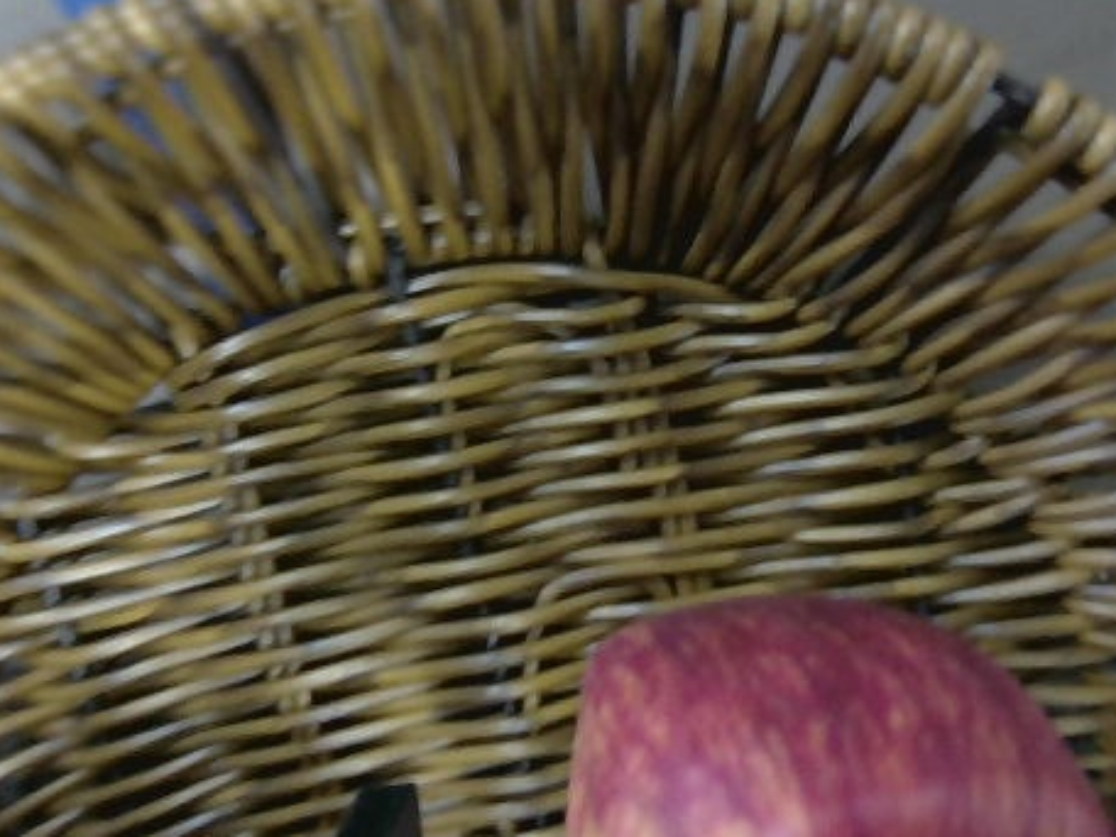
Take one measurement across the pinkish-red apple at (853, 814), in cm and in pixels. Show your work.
Physical size ≈ 6.4 cm
Endpoints: (569, 814), (1104, 814)
Size in the image = 1104 − 569 = 535 px
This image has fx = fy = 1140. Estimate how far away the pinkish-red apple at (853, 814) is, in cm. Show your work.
Distance = focal length × physical size / size in the image = 1140 × 6.4 / 535 = 13.6 cm
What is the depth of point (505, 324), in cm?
18.6
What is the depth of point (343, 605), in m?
0.196
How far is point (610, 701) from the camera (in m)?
0.147
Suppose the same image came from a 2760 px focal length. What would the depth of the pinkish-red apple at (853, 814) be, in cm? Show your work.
Distance = focal length × physical size / size in the image = 2760 × 6.4 / 535 = 33.0 cm
